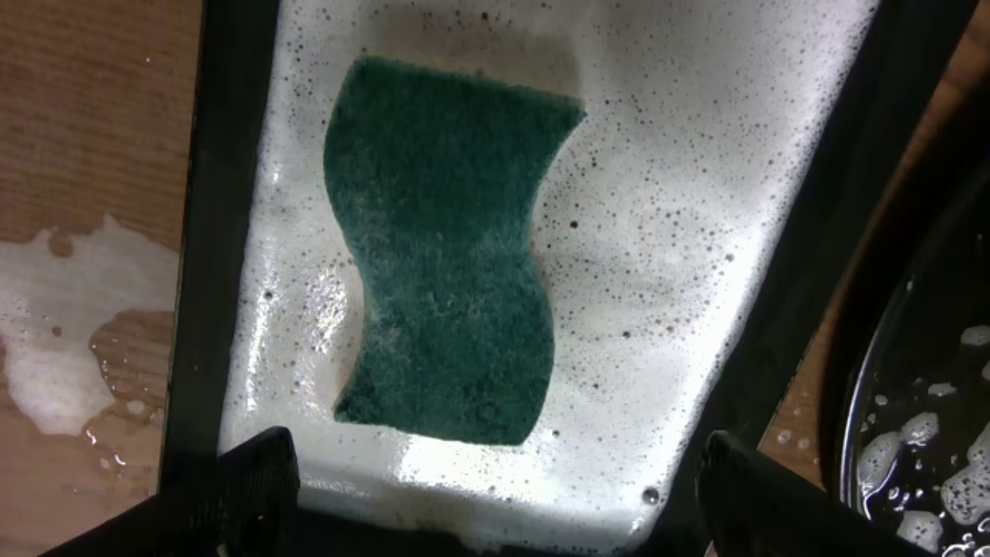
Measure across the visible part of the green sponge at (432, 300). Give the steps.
True span ~ 12.3 cm
Edge pixels: (416, 433), (461, 75)
Apparent span = sqrt((461 - 416)**2 + (433 - 75)**2) = 361 px
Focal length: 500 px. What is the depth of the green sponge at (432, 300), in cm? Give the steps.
Distance = focal length * true span / apparent span = 500 * 12.3 / 361 = 17.0 cm
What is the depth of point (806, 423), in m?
0.21
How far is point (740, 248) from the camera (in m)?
0.18
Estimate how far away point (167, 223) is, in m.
0.17
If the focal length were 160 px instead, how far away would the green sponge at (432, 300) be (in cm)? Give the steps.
Distance = focal length * true span / apparent span = 160 * 12.3 / 361 = 5.5 cm
